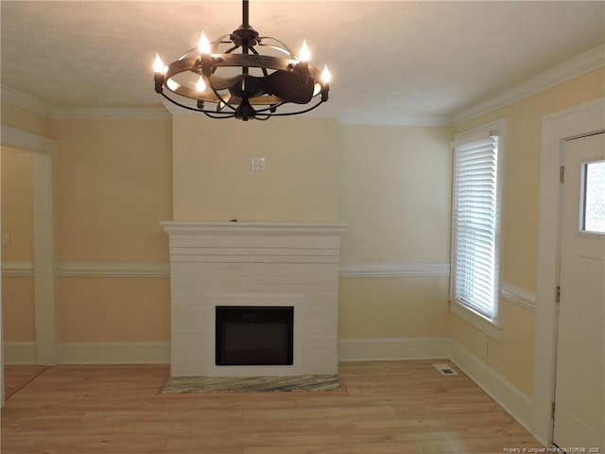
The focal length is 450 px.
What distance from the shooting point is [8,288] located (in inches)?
169

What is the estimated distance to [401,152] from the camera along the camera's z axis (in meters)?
4.46

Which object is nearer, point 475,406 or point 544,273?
point 544,273

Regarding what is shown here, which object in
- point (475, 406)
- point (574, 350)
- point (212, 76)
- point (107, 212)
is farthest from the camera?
point (107, 212)

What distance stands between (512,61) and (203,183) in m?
2.63

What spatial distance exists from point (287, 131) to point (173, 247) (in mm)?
1467

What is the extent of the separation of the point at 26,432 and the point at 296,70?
10.4ft

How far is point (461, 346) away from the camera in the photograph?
429cm

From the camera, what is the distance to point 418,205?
4512 mm

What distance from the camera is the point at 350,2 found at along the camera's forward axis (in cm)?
191

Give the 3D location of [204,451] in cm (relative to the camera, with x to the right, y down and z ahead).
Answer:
(-63, 144, 288)

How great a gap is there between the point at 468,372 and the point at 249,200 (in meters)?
2.56

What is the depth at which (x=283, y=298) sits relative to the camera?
13.3 ft

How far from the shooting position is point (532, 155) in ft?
10.2

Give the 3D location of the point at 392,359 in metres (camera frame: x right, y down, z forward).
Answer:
(0.91, 1.34, 4.54)

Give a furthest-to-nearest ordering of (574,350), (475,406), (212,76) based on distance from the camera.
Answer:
(475,406)
(574,350)
(212,76)

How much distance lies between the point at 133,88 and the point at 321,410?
112 inches

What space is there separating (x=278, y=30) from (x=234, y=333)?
2740mm

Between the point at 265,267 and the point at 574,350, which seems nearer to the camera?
the point at 574,350

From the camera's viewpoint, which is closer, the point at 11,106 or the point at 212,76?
the point at 212,76

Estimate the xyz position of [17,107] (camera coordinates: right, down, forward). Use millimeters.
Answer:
(-2383, -1000, 3746)

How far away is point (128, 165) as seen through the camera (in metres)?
4.30

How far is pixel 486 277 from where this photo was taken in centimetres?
376
